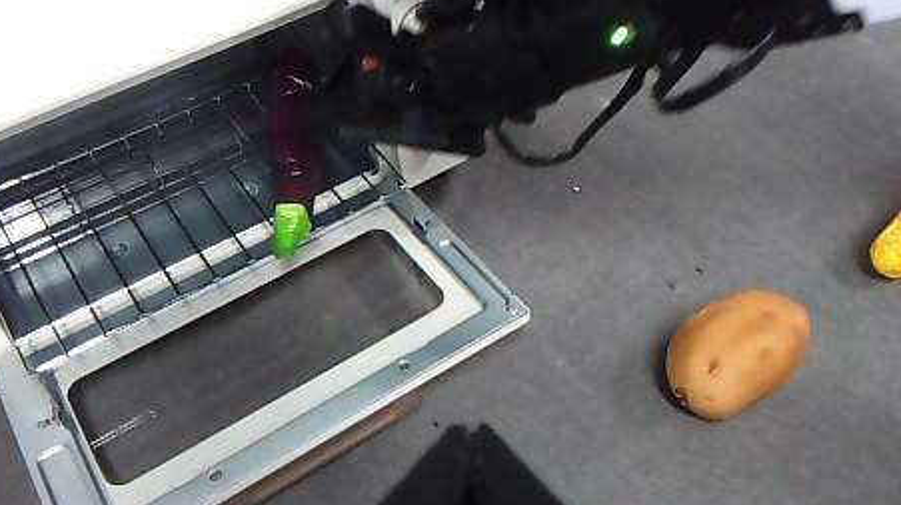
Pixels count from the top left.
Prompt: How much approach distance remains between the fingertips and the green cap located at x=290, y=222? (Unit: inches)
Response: 15.7

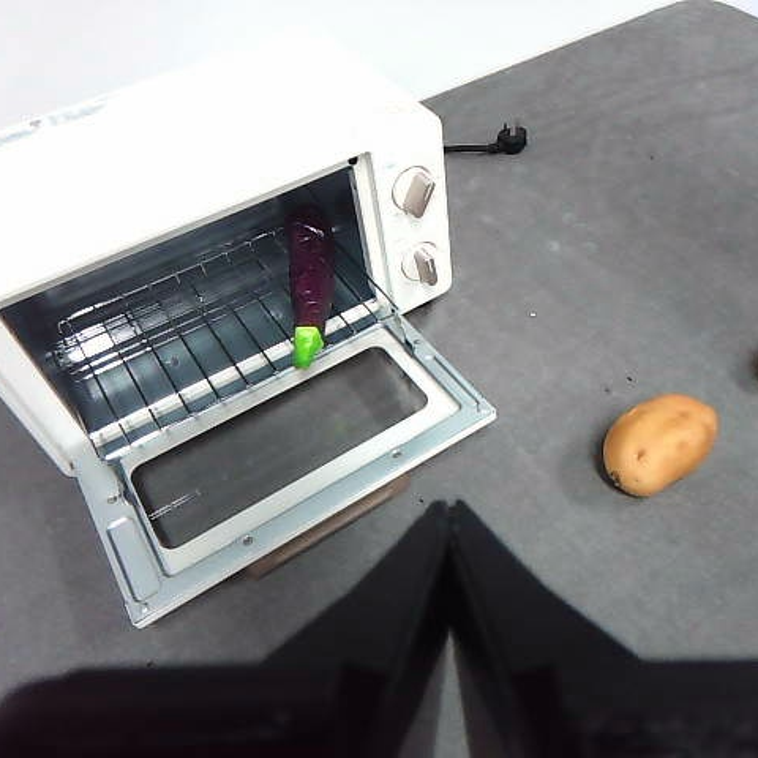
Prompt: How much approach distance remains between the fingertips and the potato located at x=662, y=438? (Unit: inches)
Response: 14.1

